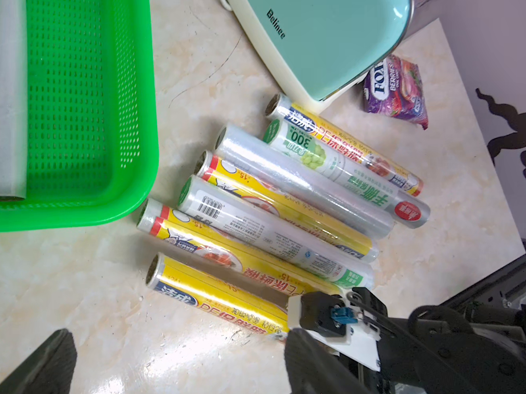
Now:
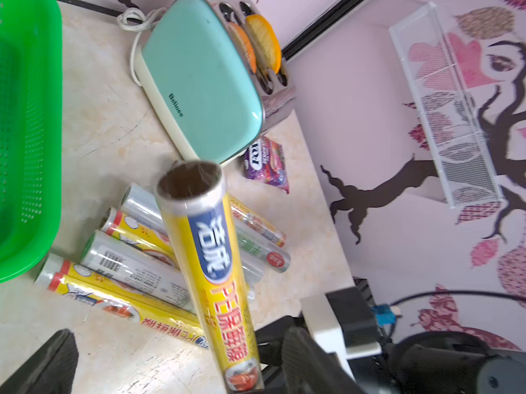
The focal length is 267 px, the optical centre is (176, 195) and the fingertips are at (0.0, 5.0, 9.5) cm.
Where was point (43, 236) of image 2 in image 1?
[142, 180]
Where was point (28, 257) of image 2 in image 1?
[130, 199]
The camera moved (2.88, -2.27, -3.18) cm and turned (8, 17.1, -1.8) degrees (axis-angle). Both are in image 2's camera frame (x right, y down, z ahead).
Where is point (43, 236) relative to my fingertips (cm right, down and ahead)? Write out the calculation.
Match in image 1: (142, 180)
Lens distortion: small, but non-square pixels can throw off triangulation
Estimated depth: about 27.5 cm
Right of the camera: about -13.8 cm
Down from the camera: about 4.0 cm
From the fingertips = (right, down, depth) - fingertips = (-13.8, 4.0, 27.5) - (0.0, 5.0, 9.5) = (-13.8, -1.0, 18.0) cm
Between the fingers? no
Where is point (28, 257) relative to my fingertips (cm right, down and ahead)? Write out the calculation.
Match in image 1: (130, 199)
Lens distortion: small, but non-square pixels can throw off triangulation
Estimated depth: about 26.2 cm
Right of the camera: about -14.6 cm
Down from the camera: about 5.7 cm
From the fingertips = (right, down, depth) - fingertips = (-14.6, 5.7, 26.2) - (0.0, 5.0, 9.5) = (-14.6, 0.7, 16.7) cm
Between the fingers? no
